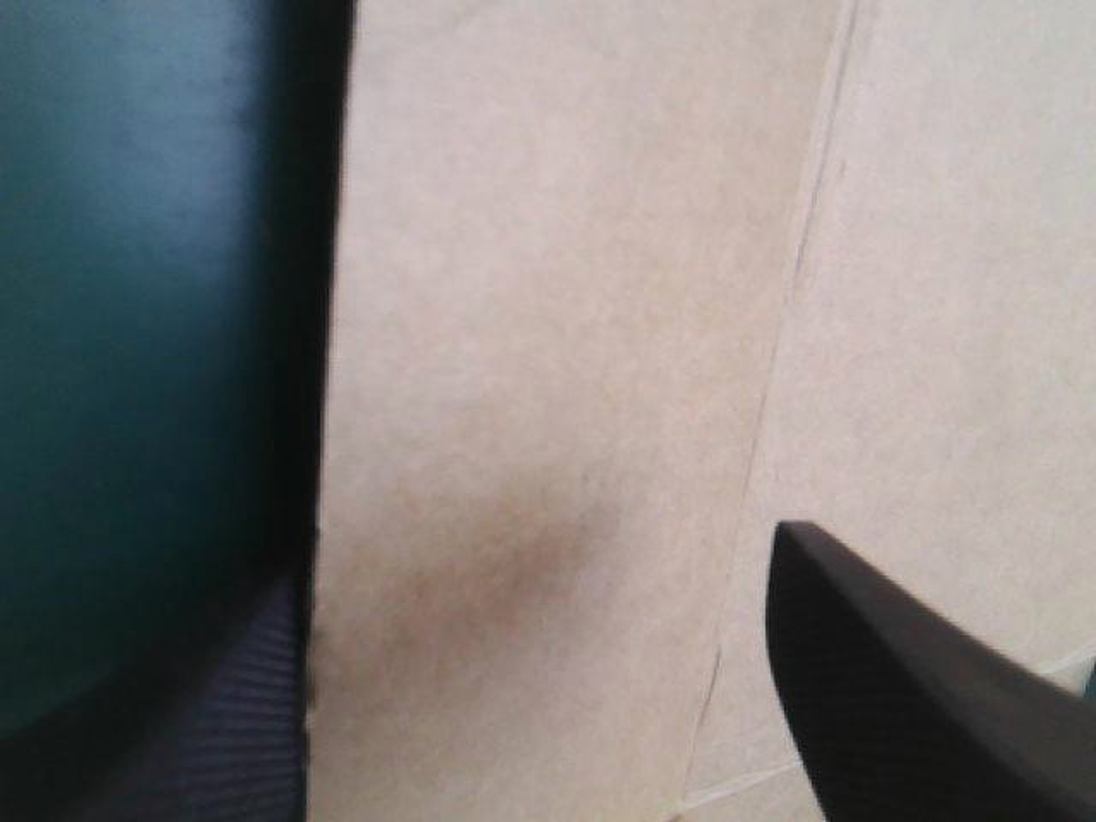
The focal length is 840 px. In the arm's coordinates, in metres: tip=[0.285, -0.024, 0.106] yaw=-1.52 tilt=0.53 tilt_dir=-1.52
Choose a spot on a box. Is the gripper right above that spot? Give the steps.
Box: at (548, 343)
Spot straight below the gripper: (472, 513)
Gap right in the picture ≈ 0.007 m
Gap up in the picture ≈ 0.033 m
Picture right, in the arm's axes = (cos(yaw), sin(yaw)) = (cos(-1.52), sin(-1.52)) = (0.051, -0.999)
Picture up, in the arm's axes = (-sin(yaw), cos(yaw)) = (0.999, 0.051)
Move = gap right × picture right + gap up × picture up = 0.007 × (0.051, -0.999) + 0.033 × (0.999, 0.051) = (0.033, -0.005) m
Target = tip + move = (0.285, -0.024) + (0.033, -0.005) = (0.318, -0.029) m
Length of the move = √(0.033² + (-0.005)²) = 0.033 m
Lined up (within 0.02 m)? 0.033 ≥ 0.02, so no
